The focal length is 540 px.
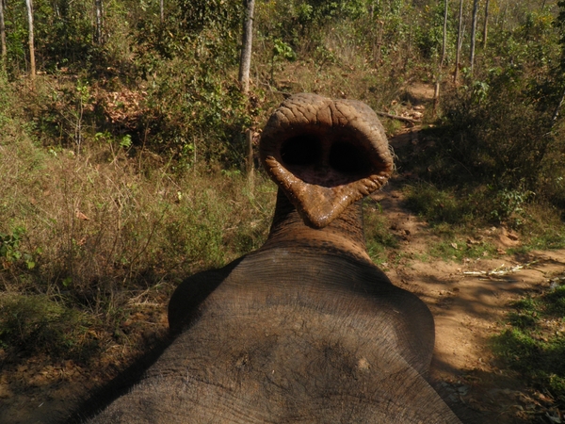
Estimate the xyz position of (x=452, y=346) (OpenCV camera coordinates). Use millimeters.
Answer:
(1427, 1127, 4523)

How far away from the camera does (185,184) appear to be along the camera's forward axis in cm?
686

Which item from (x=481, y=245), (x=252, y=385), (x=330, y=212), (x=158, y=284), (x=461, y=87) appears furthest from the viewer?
(x=461, y=87)

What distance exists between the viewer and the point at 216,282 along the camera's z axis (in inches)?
84.9

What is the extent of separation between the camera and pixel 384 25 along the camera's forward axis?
14656 millimetres

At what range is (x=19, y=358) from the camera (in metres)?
3.98

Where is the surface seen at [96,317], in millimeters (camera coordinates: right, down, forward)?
(-1528, 863, 4426)

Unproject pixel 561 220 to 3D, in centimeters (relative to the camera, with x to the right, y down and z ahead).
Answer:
(386, 11, 745)

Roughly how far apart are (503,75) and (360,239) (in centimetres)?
747

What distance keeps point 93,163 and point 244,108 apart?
7.24 feet

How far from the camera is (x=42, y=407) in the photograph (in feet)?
11.8

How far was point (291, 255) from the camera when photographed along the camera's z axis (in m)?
2.19

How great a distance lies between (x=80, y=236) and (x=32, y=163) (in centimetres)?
249

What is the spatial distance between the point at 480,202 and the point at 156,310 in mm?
4985

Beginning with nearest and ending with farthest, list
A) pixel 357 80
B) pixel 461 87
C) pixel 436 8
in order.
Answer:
1. pixel 461 87
2. pixel 357 80
3. pixel 436 8

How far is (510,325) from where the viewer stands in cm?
488

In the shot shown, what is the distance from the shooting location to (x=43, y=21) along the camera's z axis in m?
11.8

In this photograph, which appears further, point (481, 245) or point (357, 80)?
point (357, 80)

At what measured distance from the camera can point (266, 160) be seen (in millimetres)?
1836

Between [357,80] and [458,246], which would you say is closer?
[458,246]

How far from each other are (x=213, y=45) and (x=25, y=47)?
18.2ft

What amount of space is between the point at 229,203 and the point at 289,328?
502cm

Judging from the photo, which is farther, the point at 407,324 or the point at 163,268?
the point at 163,268
